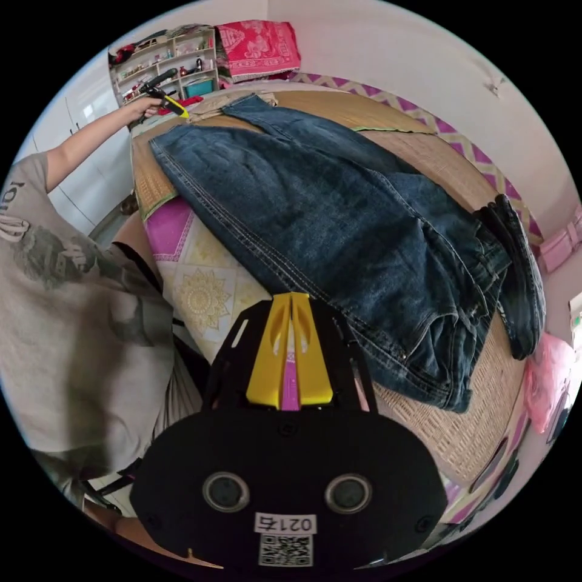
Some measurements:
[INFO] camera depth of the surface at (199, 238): 13.1 in.
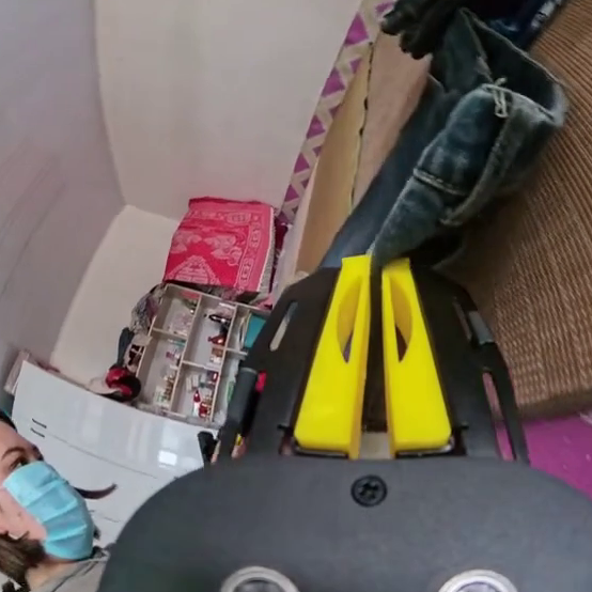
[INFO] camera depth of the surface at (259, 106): 100.7 in.
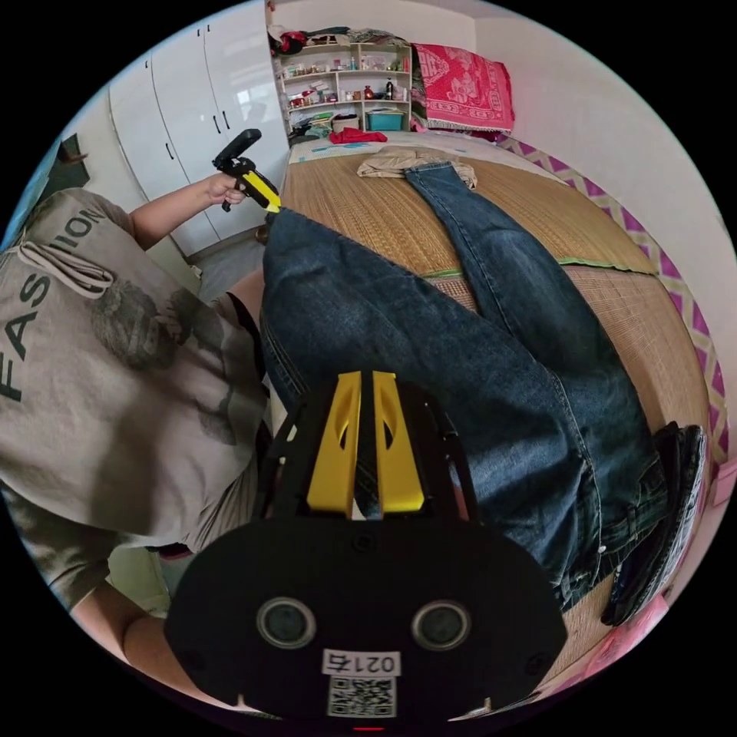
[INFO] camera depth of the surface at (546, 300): 14.6 in.
